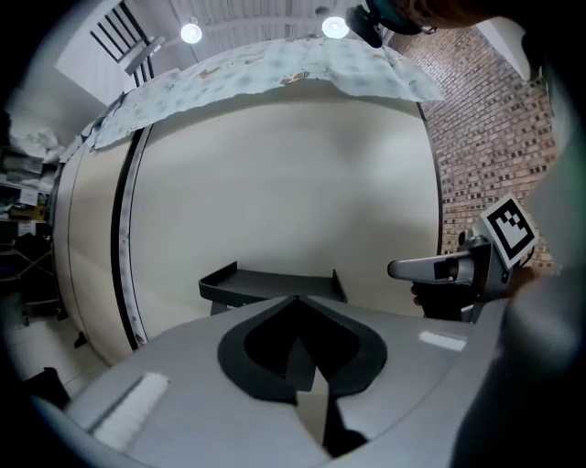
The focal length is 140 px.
The point at column 200, row 127 lies at roughly 27 centimetres from the camera.
The camera sees the point at column 352, row 250 at a depth of 22 centimetres.
The distance from the camera to the point at column 340, row 260 comes out to 22 centimetres.
The point at column 187, row 303 and the point at column 397, row 228 differ in depth, and the closer of them is the point at column 397, row 228.
The point at column 365, row 111 lies at roughly 22 centimetres from the camera.
Measured from the camera, the point at column 414, row 275 is 12 centimetres away.
Taking depth into account, the point at column 200, row 127 and the point at column 352, row 250 are 46 centimetres apart.
